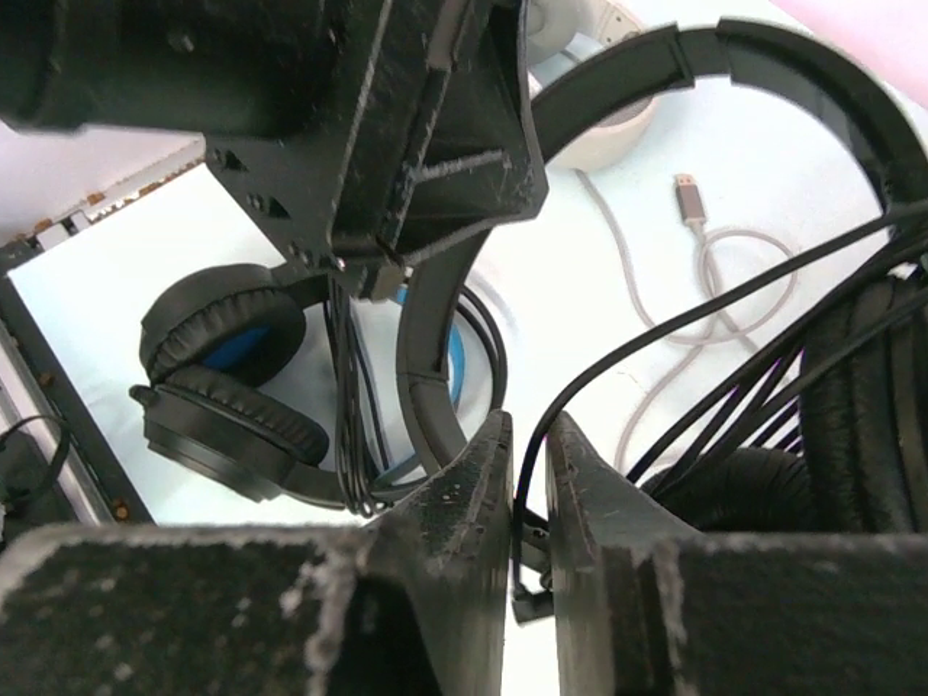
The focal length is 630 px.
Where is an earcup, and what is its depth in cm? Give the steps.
Position in the image: (197, 383)
Endpoints: (176, 372), (326, 451)
Apparent span = sqrt((326 - 176)^2 + (451 - 372)^2) = 170 px
True span ≈ 9.3 cm
Depth = focal length * true span / apparent span = 630 * 9.3 / 170 = 34.5 cm
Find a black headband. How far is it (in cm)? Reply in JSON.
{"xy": [775, 61], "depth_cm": 15.0}
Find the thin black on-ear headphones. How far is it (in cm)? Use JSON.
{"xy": [920, 450], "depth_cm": 10.6}
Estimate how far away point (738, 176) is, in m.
0.528
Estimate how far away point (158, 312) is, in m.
0.357
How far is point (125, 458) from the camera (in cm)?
42.0
